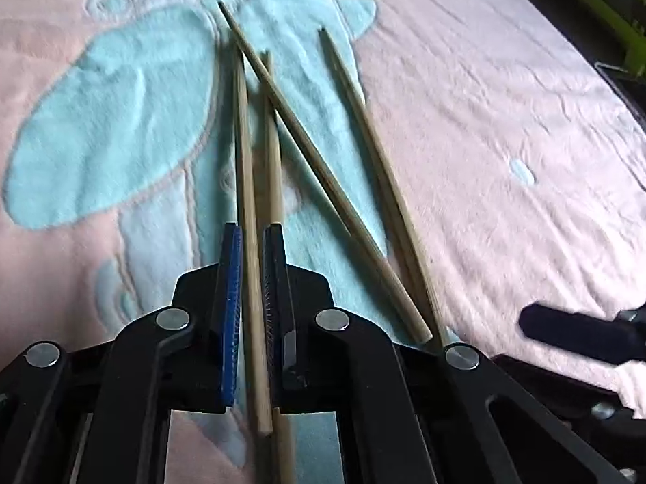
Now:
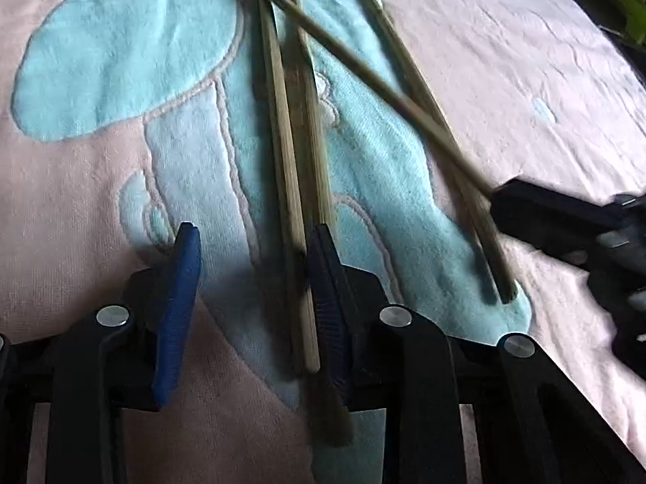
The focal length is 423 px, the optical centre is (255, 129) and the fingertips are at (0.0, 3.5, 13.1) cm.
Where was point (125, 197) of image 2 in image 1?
[99, 281]
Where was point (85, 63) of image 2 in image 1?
[68, 155]
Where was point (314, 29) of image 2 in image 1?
[284, 112]
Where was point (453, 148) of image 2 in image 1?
[411, 228]
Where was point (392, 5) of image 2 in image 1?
[368, 77]
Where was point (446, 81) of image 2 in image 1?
[417, 155]
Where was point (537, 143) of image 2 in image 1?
[510, 209]
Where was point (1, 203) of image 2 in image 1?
out of view
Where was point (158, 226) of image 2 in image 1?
[128, 307]
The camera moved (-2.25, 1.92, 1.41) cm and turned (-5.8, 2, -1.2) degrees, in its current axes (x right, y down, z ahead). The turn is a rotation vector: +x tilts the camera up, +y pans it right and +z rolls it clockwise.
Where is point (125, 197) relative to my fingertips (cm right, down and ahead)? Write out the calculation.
In image 1: (99, 281)
Lens distortion: too large to triangulate
Estimated depth ≈ 13.4 cm
Right of the camera ≈ -4.3 cm
Down from the camera ≈ 2.3 cm
From the fingertips = (right, down, depth) - fingertips = (-4.3, 2.3, 13.4) - (0.0, 3.5, 13.1) = (-4.3, -1.2, 0.3) cm
Between the fingers? maybe
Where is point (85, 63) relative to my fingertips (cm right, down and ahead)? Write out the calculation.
In image 1: (68, 155)
Lens distortion: too large to triangulate
Estimated depth ≈ 16.7 cm
Right of the camera ≈ -7.2 cm
Down from the camera ≈ -2.8 cm
From the fingertips = (right, down, depth) - fingertips = (-7.2, -2.8, 16.7) - (0.0, 3.5, 13.1) = (-7.2, -6.3, 3.6) cm
Between the fingers? no
